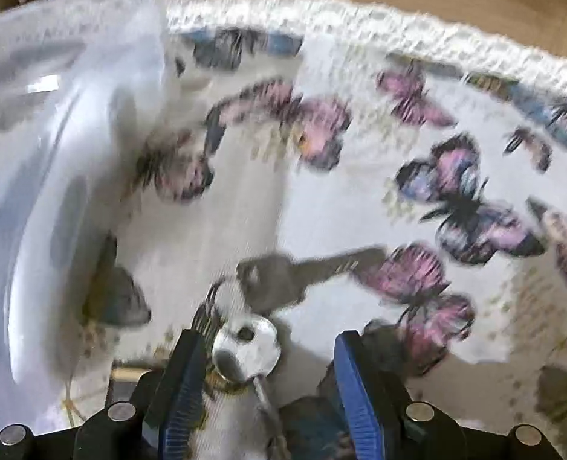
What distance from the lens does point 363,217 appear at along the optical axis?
160 mm

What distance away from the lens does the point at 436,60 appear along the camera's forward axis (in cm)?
22.6

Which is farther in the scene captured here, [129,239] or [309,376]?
[129,239]

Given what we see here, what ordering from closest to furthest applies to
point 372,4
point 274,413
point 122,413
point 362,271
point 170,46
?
1. point 122,413
2. point 274,413
3. point 362,271
4. point 170,46
5. point 372,4

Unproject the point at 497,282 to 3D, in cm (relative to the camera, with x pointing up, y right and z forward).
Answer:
(-2.1, 9.3, 14.2)

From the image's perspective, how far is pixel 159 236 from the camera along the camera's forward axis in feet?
0.502

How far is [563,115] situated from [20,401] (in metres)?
0.350

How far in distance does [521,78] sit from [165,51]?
0.782 feet

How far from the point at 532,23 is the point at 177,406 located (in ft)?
1.264

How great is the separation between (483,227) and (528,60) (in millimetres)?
164

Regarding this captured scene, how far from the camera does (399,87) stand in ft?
0.685

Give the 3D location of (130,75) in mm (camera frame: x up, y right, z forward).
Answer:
(76, -73, 160)

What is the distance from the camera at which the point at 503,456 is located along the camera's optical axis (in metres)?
0.063

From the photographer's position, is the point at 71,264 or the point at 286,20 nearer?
the point at 71,264

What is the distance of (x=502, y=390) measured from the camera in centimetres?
11.6

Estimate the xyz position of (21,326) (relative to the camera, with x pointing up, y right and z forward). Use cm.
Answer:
(-3.2, -9.1, 10.3)

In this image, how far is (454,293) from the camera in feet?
0.460

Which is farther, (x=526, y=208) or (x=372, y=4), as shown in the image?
(x=372, y=4)

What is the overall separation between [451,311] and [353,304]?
0.134 ft

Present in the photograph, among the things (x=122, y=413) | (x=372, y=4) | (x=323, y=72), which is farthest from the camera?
(x=372, y=4)

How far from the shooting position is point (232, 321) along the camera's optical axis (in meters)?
0.135

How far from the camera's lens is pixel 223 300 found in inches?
5.48

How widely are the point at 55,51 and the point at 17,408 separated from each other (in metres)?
0.236
